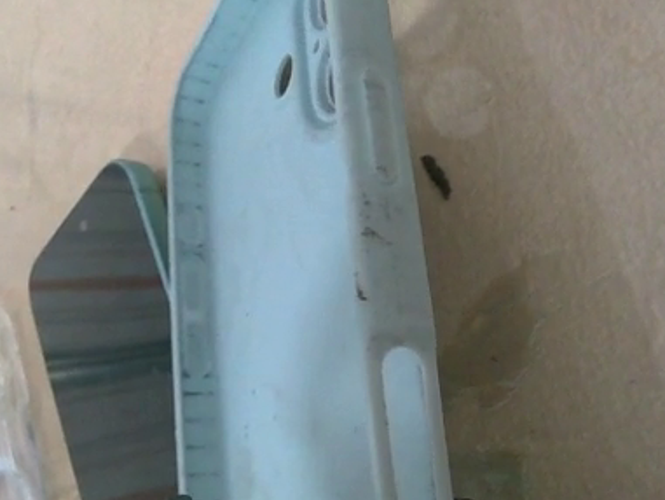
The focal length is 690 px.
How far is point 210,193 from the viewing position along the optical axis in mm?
155

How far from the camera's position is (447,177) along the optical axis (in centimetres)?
12.1

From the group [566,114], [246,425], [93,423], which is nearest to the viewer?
[566,114]

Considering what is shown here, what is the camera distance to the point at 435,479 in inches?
2.99

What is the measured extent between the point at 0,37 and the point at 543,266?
0.232 meters

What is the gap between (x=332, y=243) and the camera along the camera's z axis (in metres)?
0.114

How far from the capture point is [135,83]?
7.60 inches

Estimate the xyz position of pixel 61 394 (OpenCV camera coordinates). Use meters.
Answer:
(-0.081, 0.043, 0.200)

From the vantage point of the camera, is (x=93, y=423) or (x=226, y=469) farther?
(x=93, y=423)

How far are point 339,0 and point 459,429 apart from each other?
0.233 ft

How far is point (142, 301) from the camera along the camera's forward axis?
17.1 centimetres

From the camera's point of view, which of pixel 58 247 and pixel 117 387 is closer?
pixel 117 387

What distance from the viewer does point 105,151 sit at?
0.665 feet

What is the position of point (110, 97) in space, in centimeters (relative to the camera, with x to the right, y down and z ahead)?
(-6.5, -4.4, 20.2)

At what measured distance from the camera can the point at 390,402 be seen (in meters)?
0.081

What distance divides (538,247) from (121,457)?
0.125 m

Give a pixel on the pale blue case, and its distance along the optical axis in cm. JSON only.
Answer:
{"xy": [287, 357], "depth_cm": 12.1}
